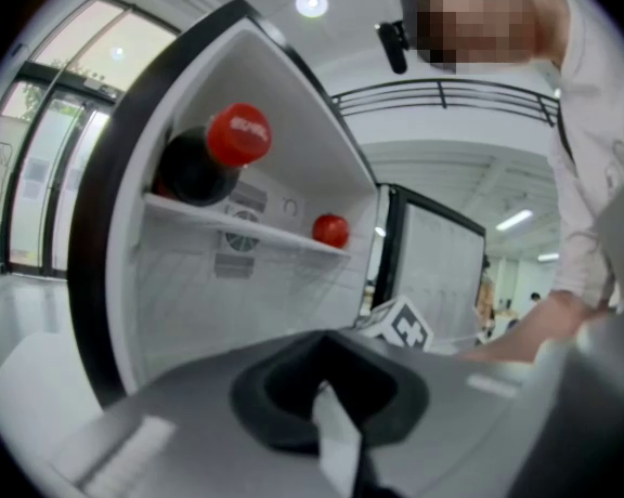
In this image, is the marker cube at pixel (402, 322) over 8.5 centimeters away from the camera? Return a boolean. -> true
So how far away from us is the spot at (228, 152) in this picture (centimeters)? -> 6.3 centimeters
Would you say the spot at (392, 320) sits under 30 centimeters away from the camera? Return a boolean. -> true
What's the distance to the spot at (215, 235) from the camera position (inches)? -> 11.2 inches
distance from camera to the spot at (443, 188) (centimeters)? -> 226.2 centimeters
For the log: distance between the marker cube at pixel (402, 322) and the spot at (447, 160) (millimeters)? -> 2663 millimeters
